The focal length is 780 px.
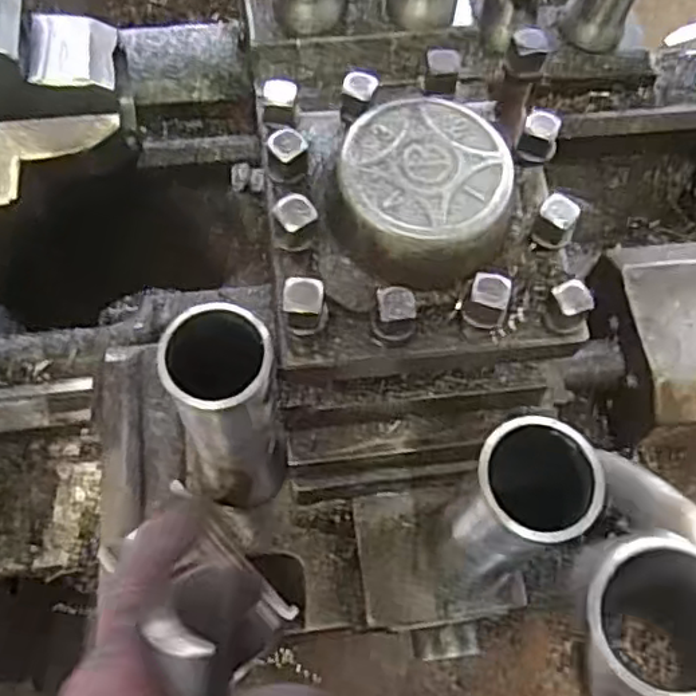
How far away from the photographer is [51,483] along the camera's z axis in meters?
0.612

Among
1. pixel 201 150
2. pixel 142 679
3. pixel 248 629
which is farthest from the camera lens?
pixel 201 150

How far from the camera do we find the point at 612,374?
1.616 feet

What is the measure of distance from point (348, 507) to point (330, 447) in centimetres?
6.4

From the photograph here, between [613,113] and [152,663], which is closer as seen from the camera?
[152,663]

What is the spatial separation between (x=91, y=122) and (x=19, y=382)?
214mm

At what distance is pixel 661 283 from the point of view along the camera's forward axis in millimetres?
480

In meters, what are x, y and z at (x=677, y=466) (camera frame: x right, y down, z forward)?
(0.224, 0.079, 0.536)

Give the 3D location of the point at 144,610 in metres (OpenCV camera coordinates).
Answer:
(-0.085, 0.109, 0.338)

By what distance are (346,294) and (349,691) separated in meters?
1.095

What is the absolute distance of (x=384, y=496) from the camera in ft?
1.639

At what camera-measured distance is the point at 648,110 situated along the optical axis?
26.87 inches

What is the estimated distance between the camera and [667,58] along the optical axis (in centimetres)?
71.2

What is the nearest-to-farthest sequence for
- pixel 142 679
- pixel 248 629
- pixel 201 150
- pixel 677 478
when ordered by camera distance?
pixel 142 679
pixel 248 629
pixel 677 478
pixel 201 150

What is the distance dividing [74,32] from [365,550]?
35.9cm

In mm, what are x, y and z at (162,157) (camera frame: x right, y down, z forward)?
(-154, -160, 648)

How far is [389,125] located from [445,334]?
10.5 cm

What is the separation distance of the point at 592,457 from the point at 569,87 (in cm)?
46.0

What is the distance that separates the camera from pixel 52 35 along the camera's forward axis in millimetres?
452

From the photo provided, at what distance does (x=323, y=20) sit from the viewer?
593mm

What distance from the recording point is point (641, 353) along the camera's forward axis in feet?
1.532

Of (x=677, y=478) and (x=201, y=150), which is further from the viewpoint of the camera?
(x=201, y=150)

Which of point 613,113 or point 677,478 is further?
point 613,113
